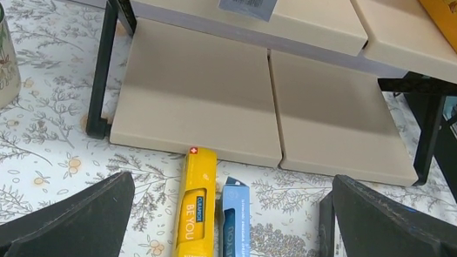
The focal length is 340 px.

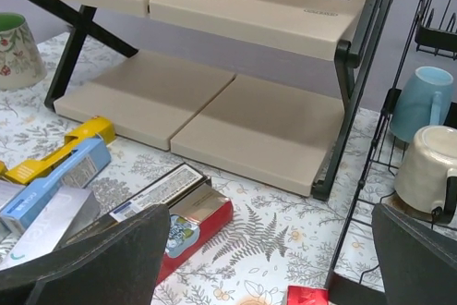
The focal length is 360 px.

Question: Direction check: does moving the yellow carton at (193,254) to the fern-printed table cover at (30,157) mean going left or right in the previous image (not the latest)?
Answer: left

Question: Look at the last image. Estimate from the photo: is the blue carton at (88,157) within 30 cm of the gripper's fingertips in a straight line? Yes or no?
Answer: no

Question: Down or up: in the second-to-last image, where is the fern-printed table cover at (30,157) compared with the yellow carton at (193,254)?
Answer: up

